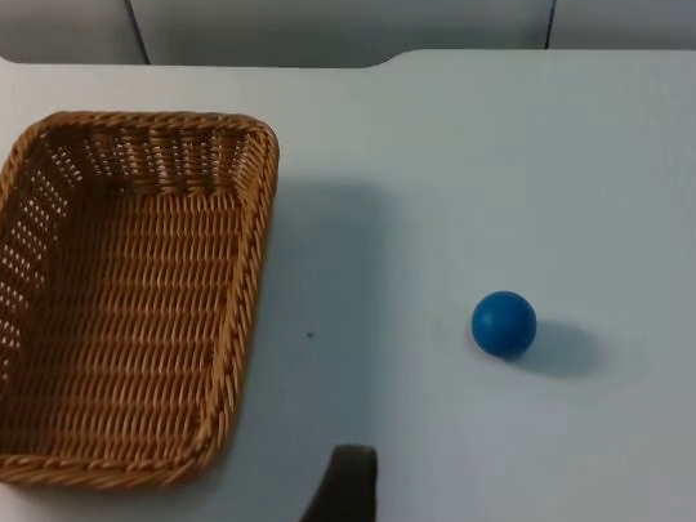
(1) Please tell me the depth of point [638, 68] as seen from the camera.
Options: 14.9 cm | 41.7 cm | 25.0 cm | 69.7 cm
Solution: 69.7 cm
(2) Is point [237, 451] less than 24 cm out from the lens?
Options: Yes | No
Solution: No
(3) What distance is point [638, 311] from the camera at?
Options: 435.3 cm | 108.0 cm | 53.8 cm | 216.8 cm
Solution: 53.8 cm
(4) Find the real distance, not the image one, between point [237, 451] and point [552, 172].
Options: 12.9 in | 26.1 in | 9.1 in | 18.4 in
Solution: 12.9 in
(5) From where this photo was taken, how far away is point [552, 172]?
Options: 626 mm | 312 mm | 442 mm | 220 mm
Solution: 626 mm
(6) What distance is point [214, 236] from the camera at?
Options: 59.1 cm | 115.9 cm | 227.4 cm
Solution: 59.1 cm
